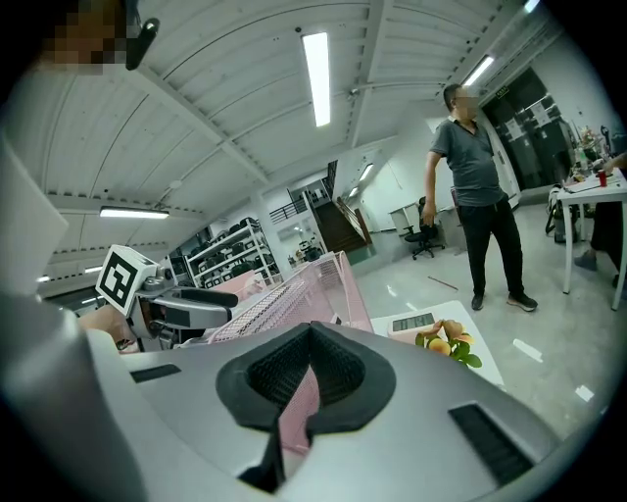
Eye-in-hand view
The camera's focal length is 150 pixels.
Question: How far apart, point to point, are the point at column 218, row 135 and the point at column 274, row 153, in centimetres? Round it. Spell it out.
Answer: One hundred twenty-two centimetres.

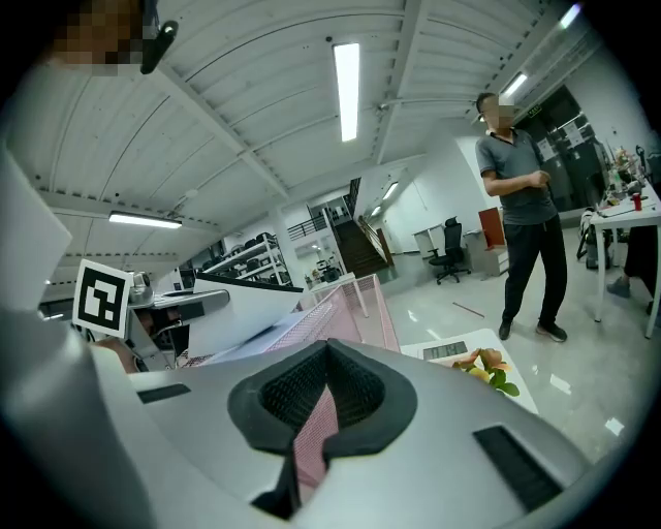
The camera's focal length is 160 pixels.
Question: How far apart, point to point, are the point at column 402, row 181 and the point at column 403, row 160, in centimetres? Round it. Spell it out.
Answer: One hundred thirty-one centimetres.

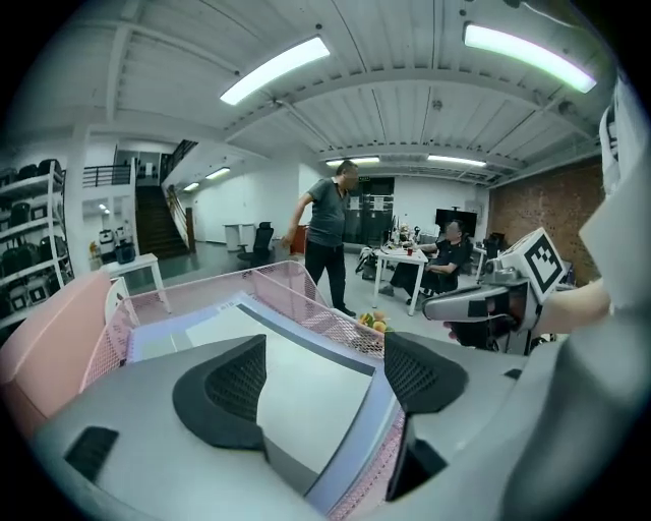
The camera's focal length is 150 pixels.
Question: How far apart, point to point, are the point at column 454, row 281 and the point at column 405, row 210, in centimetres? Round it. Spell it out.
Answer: Three hundred fifty-six centimetres.

